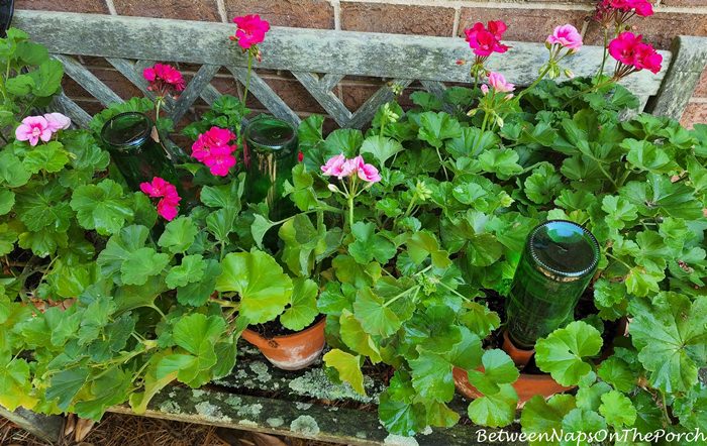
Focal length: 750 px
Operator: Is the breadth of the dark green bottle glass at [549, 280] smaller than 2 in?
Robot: no
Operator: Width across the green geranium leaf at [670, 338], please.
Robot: approximately 5 in
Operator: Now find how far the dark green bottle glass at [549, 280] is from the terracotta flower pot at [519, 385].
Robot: approximately 8 in
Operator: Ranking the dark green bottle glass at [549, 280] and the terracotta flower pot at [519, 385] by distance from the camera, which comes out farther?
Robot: the terracotta flower pot
